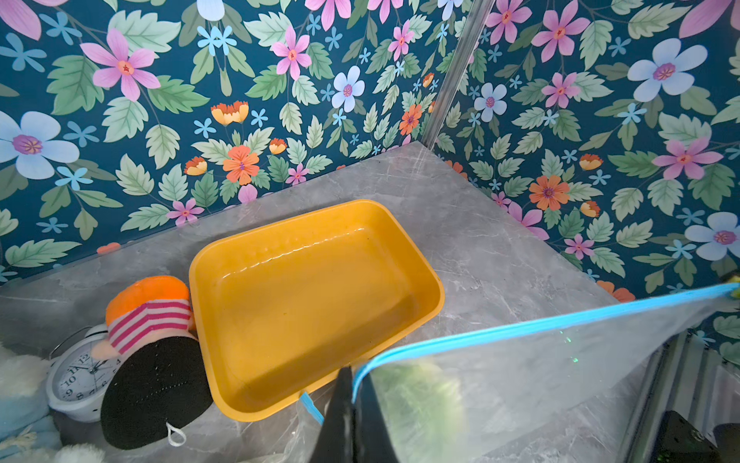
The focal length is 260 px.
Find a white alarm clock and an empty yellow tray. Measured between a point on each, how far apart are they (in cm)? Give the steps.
White alarm clock: pixel (76, 377), depth ≈ 29.9 cm
Empty yellow tray: pixel (436, 288), depth ≈ 42.9 cm
Offset across the image ≈ 46.4 cm
Depth offset = 42.9 − 29.9 = 13.0 cm
Distance = √(offset across the image² + depth offset²) = √(46.4² + 13.0²) = 48.2 cm
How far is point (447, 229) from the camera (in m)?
0.613
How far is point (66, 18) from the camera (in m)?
0.277
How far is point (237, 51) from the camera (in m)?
0.390
